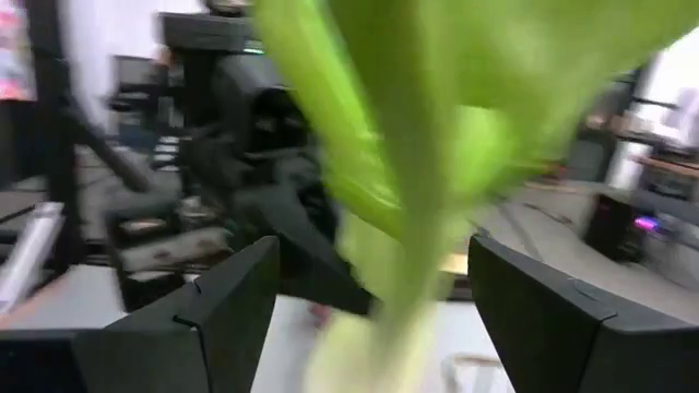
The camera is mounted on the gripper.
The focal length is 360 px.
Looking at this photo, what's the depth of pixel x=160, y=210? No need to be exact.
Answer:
17 cm.
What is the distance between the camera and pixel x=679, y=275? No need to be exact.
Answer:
Looks like 281 cm.
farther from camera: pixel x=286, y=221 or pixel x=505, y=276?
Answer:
Pixel x=286, y=221 is further.
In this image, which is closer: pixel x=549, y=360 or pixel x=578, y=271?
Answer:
That would be pixel x=549, y=360.
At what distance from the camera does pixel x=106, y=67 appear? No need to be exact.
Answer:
307 cm, roughly.
